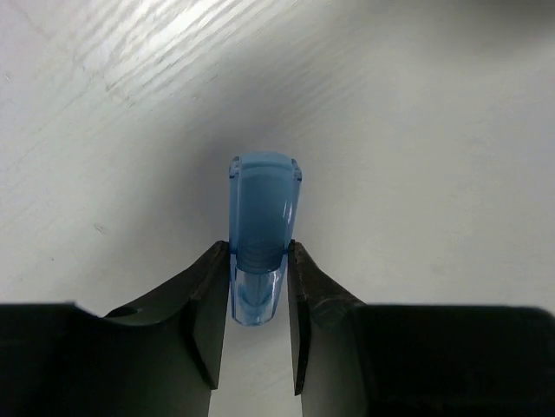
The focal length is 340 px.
[request] What is the distance between the camera and the surface at (297, 324)?
[reply] 3.6 inches
[request] the camera and the surface at (150, 298) less than 4.4 inches apart? (yes/no)
[reply] Yes
[request] What is the depth value of the surface at (372, 199)?
[reply] 7.2 inches
[request] What depth does the camera see the surface at (297, 184) at?
[reply] 5.1 inches
[request] distance from the surface at (150, 298) to the surface at (174, 25)?
[reply] 4.4 inches
[request] What distance is the surface at (174, 25) from the camera at?
[reply] 5.4 inches
